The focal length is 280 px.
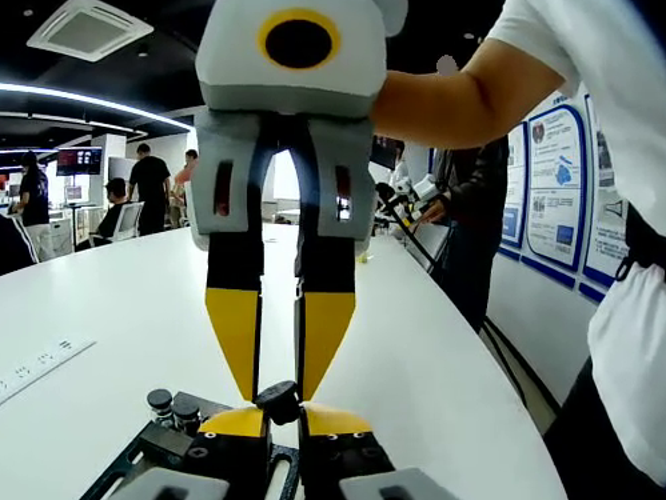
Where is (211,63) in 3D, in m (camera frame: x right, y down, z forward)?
(-0.043, -0.073, 0.083)

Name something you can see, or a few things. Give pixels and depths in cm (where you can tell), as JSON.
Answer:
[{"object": "white power strip", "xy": [11, 378]}, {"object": "dark rubber stopper", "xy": [279, 398], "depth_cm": 10.0}]

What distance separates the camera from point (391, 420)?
23.5cm

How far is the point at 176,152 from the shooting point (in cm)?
539.6

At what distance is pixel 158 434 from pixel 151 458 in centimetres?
2.0

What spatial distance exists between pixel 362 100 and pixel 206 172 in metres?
0.076

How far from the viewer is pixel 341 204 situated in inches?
4.72

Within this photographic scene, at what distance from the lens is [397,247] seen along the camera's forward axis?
1378mm

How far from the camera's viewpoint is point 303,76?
96mm

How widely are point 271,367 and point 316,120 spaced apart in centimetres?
27.6

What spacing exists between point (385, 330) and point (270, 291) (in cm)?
25.3

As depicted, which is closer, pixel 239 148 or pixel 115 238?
pixel 239 148

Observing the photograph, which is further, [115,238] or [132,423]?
[115,238]

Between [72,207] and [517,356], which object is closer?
[517,356]

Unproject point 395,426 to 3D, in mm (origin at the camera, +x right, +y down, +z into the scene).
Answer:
(66, 166, 228)

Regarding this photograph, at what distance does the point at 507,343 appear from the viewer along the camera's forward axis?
1.974 metres

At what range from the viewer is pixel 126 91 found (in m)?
3.171

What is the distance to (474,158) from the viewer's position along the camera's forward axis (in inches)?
34.90
